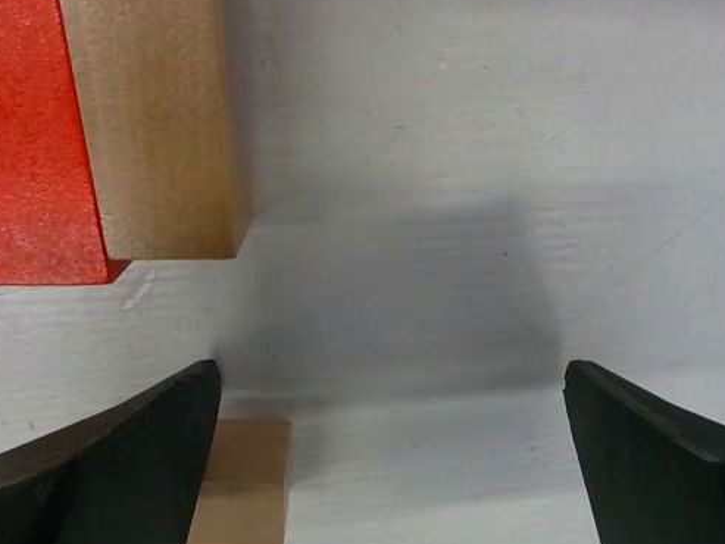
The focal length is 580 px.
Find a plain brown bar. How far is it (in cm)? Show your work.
Location: (147, 87)
Edge pixels: (78, 101), (230, 85)
Apparent size = √((230 - 78)² + (101 - 85)²) = 153 px
True size ≈ 2.6 cm
Distance from the camera = focal length × true size / apparent size = 580 × 2.6 / 153 = 9.9 cm
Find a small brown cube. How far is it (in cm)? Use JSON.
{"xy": [241, 487], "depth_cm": 13.9}
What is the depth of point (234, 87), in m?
0.123
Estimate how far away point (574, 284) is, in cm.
14.9
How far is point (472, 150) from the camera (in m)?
0.132
